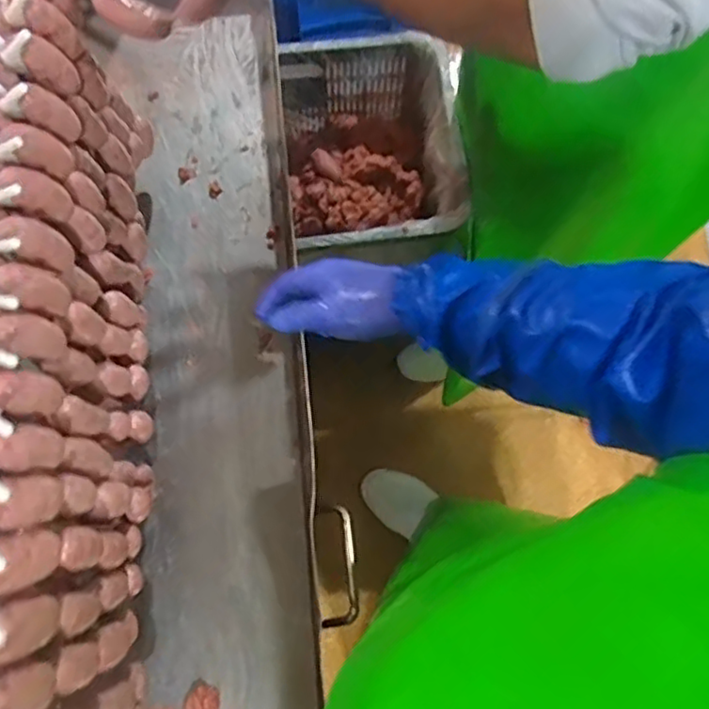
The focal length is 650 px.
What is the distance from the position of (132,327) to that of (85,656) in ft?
0.986

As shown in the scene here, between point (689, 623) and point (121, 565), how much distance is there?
19.52 inches

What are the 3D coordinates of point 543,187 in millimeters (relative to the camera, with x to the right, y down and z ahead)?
(194, -172, 671)

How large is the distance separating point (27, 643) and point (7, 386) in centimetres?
16.2

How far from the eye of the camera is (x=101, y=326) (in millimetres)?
555

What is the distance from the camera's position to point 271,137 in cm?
82.7

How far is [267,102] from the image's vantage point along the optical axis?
2.768 feet

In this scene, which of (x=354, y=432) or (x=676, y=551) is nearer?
(x=676, y=551)

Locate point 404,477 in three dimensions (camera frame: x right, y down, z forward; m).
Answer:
(0.101, 0.247, 1.312)

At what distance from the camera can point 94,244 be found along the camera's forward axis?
57.2 cm

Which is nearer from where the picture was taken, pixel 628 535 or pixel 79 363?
pixel 628 535

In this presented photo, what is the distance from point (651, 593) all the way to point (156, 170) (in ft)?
2.518

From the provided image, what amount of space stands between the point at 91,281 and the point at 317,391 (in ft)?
2.544

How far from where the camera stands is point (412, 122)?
1.201 m

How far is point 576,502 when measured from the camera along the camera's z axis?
4.378 feet

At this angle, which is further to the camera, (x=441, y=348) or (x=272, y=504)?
(x=272, y=504)

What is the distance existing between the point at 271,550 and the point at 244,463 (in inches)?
3.87

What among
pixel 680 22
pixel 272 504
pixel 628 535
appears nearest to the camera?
pixel 628 535

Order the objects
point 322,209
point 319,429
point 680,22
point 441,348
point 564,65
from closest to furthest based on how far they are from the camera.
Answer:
point 680,22
point 564,65
point 441,348
point 322,209
point 319,429

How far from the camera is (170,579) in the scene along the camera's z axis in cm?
67.9

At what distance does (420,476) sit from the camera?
4.452ft

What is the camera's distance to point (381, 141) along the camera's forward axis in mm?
1179

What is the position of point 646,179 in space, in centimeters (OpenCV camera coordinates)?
(29.2, -17.5, 65.1)
